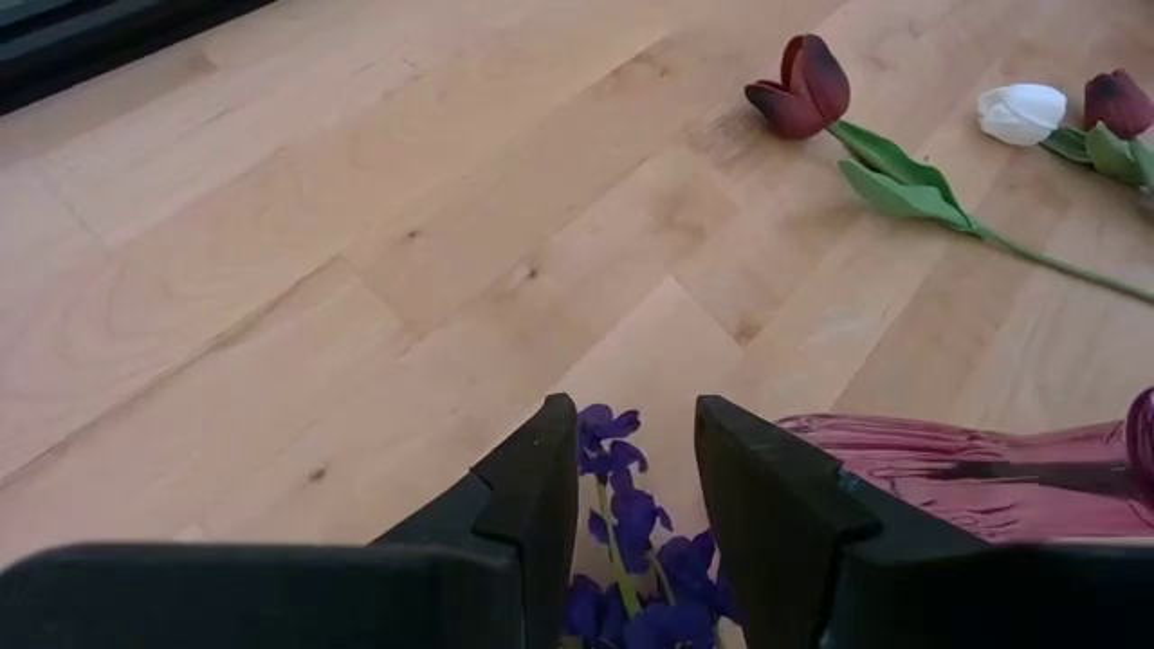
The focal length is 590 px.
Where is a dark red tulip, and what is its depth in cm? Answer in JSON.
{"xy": [803, 101], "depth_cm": 29.0}
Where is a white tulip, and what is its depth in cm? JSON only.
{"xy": [1023, 107], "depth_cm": 33.5}
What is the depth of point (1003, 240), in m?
0.325
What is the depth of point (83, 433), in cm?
18.5
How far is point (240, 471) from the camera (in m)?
0.194
